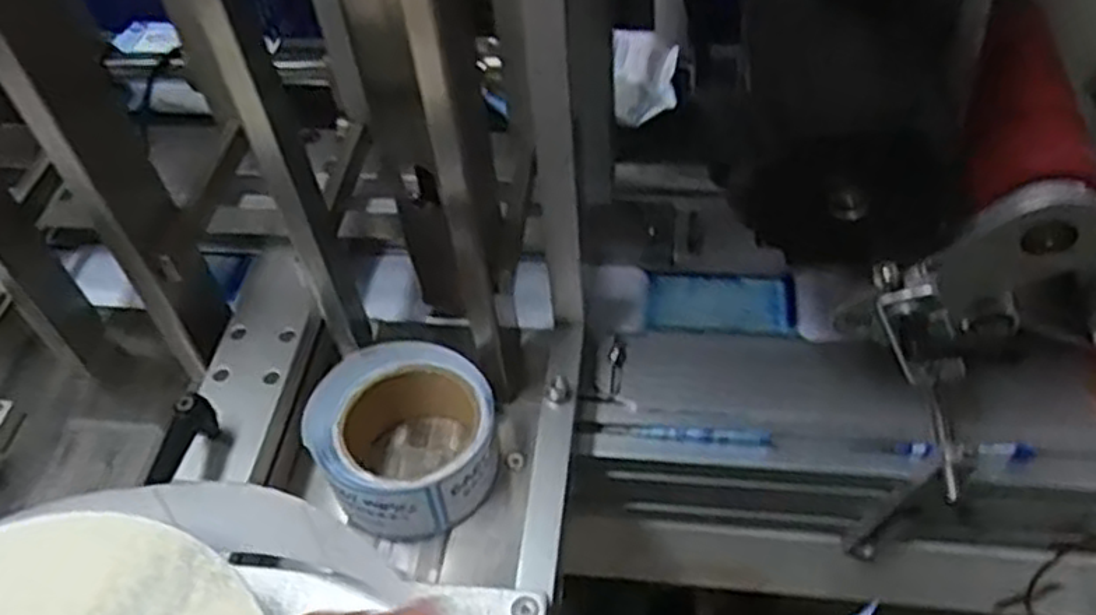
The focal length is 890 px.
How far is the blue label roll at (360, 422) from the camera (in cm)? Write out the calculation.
Edge pixels: (404, 340), (406, 542)
True span ≈ 12.0 cm
Apparent span = √((406 - 404)² + (542 - 340)²) = 202 px
Depth = focal length × true span / apparent span = 890 × 12.0 / 202 = 52.9 cm
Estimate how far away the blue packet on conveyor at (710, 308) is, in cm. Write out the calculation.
Edge pixels: (646, 302), (794, 307)
True span ≈ 10.3 cm
Apparent span = √((794 - 646)² + (307 - 302)²) = 148 px
Depth = focal length × true span / apparent span = 890 × 10.3 / 148 = 61.9 cm
